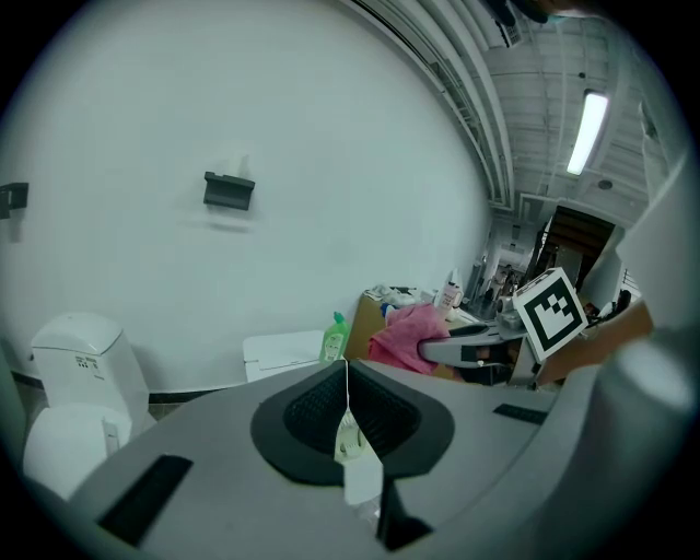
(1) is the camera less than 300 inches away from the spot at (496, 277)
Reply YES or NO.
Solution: YES
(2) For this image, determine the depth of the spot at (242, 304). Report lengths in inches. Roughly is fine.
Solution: About 24 inches.
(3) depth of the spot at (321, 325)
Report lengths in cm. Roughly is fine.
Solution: Roughly 91 centimetres from the viewpoint.
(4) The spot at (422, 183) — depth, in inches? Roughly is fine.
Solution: Roughly 40 inches.
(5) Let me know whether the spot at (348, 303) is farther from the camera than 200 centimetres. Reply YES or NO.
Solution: NO
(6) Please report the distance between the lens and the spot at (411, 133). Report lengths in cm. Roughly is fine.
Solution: The camera is 81 centimetres from the spot at (411, 133).
